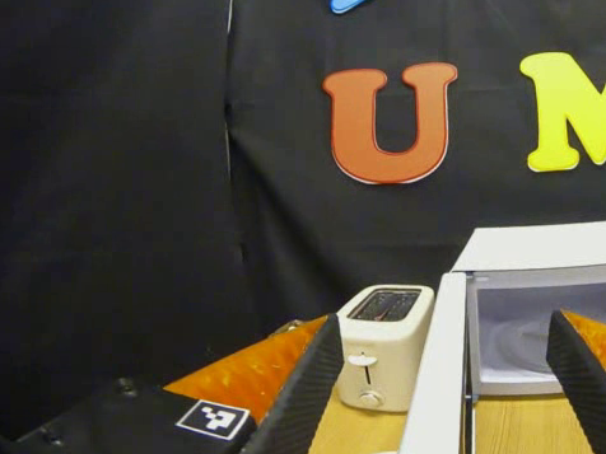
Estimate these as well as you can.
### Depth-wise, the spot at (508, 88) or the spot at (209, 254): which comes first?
the spot at (508, 88)

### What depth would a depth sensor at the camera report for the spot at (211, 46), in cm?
91.8 cm

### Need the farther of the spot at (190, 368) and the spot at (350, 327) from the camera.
the spot at (190, 368)

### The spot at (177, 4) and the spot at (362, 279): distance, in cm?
85.9 cm

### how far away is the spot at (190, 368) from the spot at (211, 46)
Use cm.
87.8 cm

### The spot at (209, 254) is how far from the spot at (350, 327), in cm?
55.7 cm

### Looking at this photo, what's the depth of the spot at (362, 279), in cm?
93.2 cm

